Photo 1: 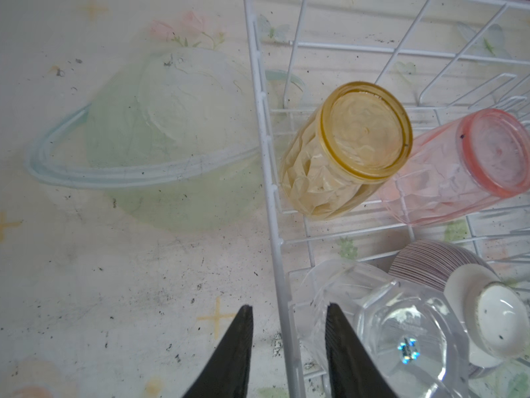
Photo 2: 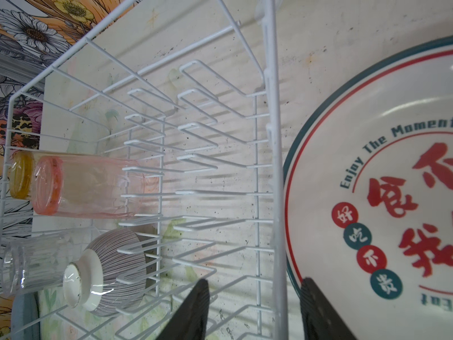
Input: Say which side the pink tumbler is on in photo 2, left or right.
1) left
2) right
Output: 1
